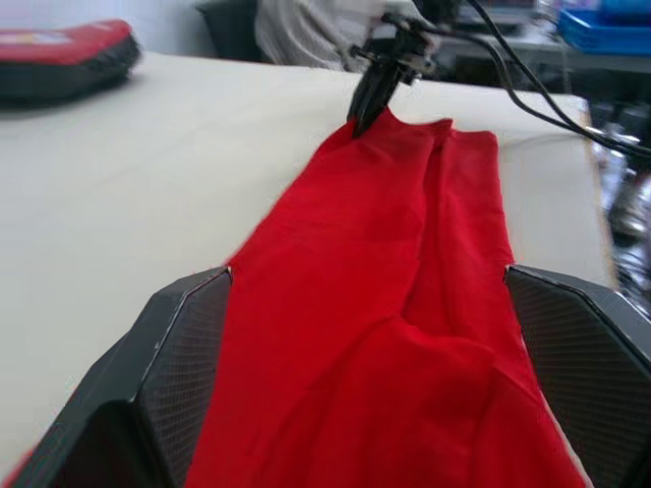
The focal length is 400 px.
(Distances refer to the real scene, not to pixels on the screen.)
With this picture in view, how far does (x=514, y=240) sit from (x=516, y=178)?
0.105 m

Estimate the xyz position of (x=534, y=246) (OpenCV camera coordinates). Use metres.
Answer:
(0.143, 0.002, 0.272)

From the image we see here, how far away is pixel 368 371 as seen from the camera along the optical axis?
0.179m

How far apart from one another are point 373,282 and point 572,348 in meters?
0.163

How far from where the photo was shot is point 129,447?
0.190 ft

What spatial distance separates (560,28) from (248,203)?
2.991ft

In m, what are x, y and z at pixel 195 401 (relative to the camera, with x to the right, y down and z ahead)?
(-0.024, 0.029, 0.072)

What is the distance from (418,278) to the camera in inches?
9.45

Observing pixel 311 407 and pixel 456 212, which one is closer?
pixel 311 407

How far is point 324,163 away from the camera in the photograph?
375mm

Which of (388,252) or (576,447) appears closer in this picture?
(576,447)

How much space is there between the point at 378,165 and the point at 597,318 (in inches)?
12.29

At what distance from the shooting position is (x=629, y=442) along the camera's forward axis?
6.3cm

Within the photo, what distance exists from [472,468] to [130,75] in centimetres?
81.5

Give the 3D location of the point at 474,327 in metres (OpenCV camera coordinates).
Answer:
(0.074, 0.042, 0.199)

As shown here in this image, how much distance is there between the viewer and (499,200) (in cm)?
31.0

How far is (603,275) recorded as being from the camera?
250 millimetres

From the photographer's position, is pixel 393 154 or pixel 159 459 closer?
pixel 159 459

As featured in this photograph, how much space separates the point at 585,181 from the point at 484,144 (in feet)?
0.315

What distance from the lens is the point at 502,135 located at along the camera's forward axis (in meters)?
0.441

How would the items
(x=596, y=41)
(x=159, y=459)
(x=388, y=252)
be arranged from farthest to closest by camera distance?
1. (x=596, y=41)
2. (x=388, y=252)
3. (x=159, y=459)

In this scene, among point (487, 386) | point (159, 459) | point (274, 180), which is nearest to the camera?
point (159, 459)

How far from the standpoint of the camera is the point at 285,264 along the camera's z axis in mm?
250
